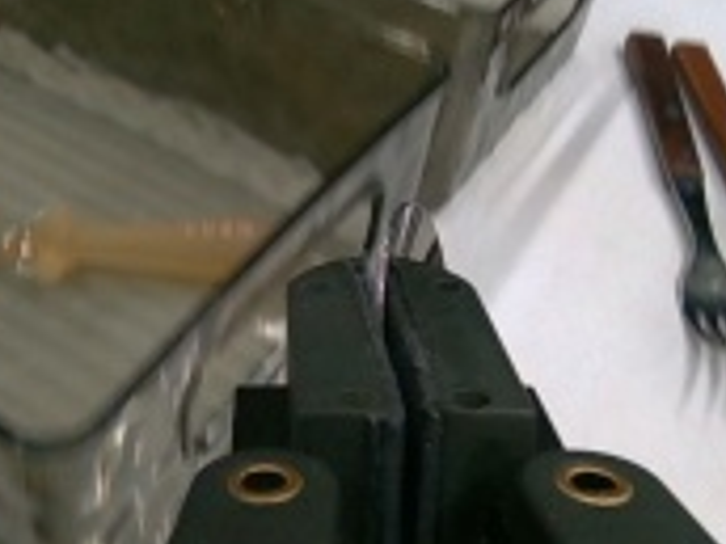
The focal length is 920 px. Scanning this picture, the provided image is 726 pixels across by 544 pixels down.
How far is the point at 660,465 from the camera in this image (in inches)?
10.15

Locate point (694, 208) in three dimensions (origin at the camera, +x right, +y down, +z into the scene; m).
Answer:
(0.117, -0.022, 0.334)

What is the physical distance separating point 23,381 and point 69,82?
0.432 ft

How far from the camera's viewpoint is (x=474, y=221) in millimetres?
318

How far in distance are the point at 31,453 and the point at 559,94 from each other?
29.3cm

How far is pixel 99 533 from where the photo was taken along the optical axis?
172mm

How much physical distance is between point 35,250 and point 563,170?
19.1 cm

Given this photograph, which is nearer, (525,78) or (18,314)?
(18,314)

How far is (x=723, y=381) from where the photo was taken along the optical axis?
0.932 feet

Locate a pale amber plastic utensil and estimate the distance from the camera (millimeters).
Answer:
[52,242], 268 millimeters

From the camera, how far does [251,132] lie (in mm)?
299

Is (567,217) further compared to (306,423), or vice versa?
(567,217)

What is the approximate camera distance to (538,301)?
0.295m

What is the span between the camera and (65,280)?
0.268m

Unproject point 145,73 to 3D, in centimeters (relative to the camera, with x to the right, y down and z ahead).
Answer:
(-7.4, -6.7, 30.8)

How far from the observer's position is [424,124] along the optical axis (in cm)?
24.1

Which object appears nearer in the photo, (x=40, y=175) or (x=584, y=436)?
(x=584, y=436)

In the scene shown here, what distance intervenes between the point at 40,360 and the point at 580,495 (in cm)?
20.6
